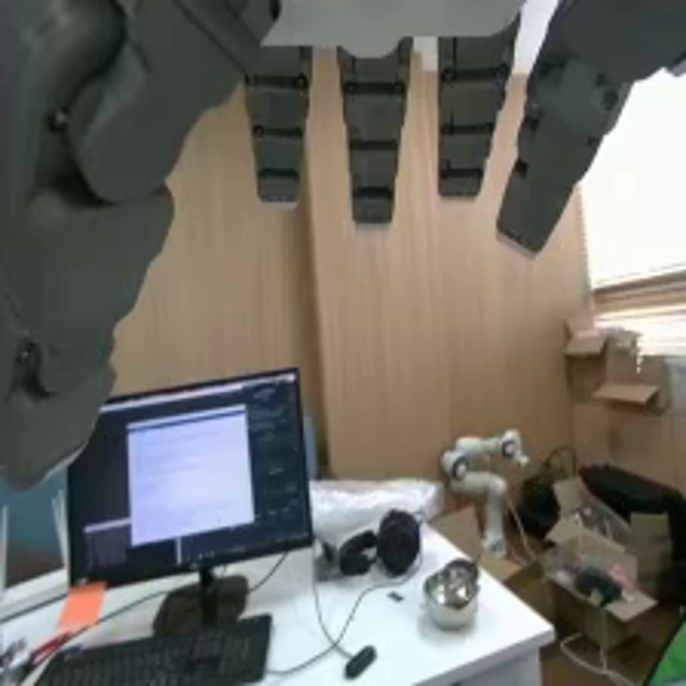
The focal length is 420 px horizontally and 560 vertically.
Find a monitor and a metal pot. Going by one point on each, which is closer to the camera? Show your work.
Monitor: pixel (191, 479), depth ≈ 97.2 cm
Metal pot: pixel (451, 595), depth ≈ 82.2 cm
Depths: 82.2 < 97.2
Answer: metal pot
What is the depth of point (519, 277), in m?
3.121
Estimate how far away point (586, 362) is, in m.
3.039
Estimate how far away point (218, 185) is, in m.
2.627
